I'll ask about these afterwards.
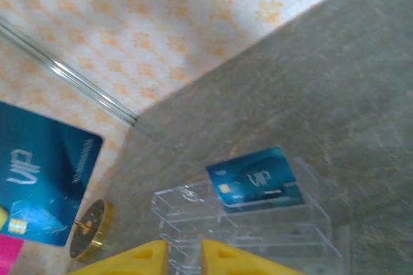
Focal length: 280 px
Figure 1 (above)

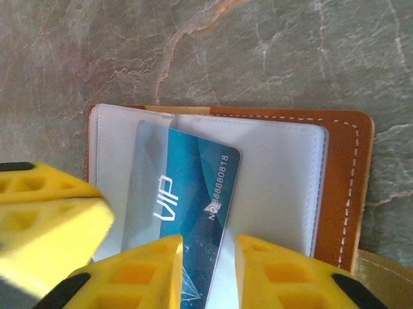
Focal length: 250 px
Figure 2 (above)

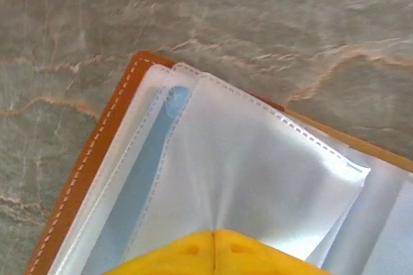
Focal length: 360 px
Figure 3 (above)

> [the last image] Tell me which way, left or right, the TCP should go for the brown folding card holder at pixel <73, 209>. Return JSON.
{"value": "left"}
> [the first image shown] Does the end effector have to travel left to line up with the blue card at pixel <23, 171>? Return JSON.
{"value": true}
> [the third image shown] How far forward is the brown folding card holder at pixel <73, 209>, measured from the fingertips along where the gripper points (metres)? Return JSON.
{"value_m": 0.031}
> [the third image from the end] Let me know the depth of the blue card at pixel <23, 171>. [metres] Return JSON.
{"value_m": 0.130}
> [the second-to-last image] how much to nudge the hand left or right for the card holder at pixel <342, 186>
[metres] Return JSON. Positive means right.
{"right_m": 0.040}
